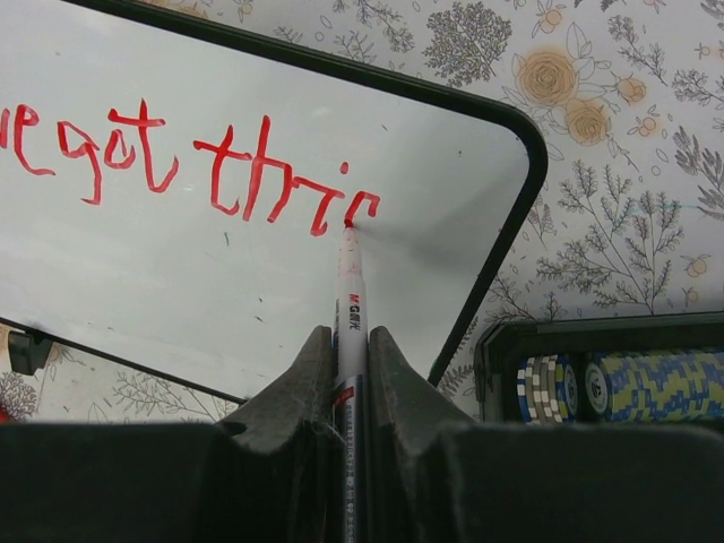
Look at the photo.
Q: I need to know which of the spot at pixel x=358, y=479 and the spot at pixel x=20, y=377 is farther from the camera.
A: spot at pixel x=20, y=377
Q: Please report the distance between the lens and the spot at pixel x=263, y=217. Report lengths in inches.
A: 7.7
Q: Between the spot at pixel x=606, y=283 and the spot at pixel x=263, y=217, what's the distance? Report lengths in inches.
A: 9.5
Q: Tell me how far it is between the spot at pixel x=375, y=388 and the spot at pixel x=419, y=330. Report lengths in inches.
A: 4.7
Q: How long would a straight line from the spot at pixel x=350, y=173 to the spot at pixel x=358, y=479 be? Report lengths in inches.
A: 4.3
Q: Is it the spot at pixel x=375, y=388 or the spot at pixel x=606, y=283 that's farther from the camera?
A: spot at pixel x=606, y=283
